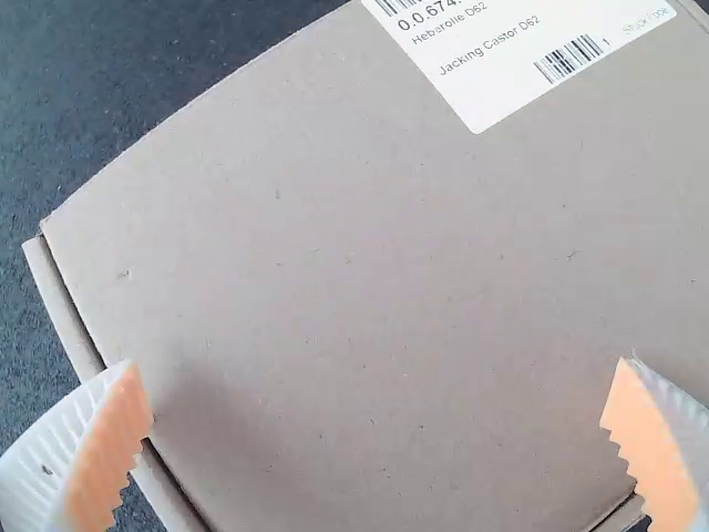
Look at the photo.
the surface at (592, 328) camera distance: 12.3 centimetres.
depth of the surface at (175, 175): 12.8 centimetres.
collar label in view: N.
